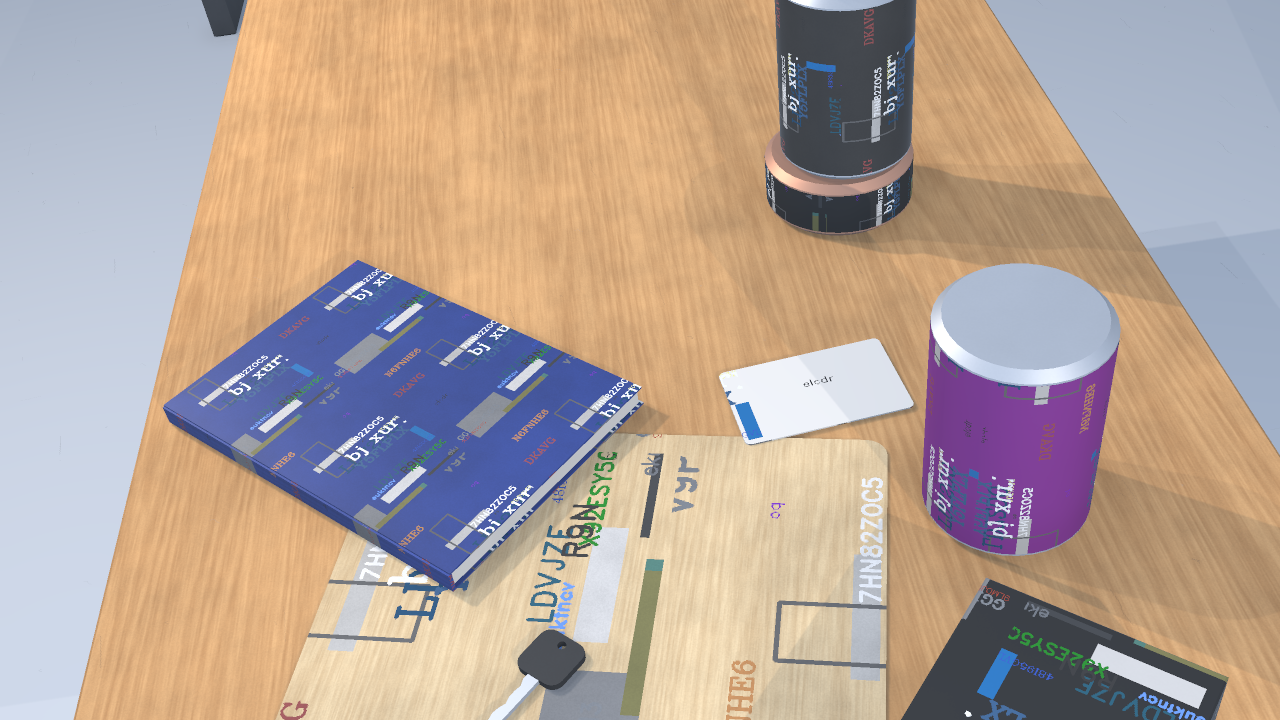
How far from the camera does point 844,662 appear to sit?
1.835 feet

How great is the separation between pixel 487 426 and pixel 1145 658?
0.320 m

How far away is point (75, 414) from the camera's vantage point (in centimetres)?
186.2

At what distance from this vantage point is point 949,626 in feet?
1.866

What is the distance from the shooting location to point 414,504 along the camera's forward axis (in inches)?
25.00

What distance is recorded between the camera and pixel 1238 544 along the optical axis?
23.01 inches

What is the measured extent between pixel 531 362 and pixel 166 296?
58.93 inches

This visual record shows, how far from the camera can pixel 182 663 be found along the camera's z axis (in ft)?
1.956

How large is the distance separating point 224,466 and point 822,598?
1.018 feet

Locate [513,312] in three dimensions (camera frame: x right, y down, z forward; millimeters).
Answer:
(-70, -26, 754)

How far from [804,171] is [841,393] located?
5.98 inches

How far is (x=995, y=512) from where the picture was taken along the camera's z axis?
22.51 inches

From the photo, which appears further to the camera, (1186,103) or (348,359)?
(1186,103)

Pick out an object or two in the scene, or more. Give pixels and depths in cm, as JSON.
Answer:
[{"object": "can", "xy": [1016, 406], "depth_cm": 52.9}, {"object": "key", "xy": [543, 668], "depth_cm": 56.9}]

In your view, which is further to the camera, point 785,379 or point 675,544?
point 785,379

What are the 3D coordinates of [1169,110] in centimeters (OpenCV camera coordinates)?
(83.3, -39.3, 213.2)

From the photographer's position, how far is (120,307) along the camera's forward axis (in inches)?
80.07

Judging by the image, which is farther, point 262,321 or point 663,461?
point 262,321
